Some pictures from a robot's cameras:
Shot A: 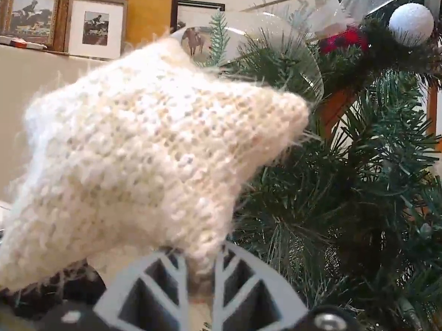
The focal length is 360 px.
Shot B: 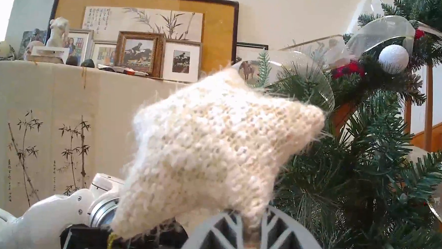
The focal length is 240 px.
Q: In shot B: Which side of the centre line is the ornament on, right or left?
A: right
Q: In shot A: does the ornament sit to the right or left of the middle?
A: right
